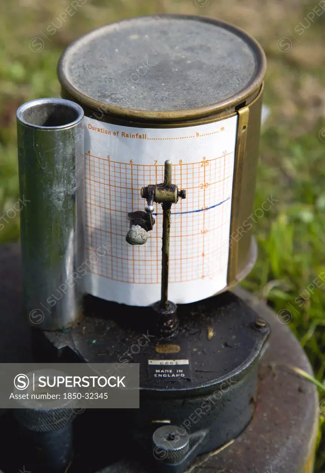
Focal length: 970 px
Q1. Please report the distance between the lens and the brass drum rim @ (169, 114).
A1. 42.2 cm

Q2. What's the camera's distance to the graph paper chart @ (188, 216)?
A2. 44.9 cm

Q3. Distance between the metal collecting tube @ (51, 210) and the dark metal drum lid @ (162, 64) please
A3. 8.9 cm

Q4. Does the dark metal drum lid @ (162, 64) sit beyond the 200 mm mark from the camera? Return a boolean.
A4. True

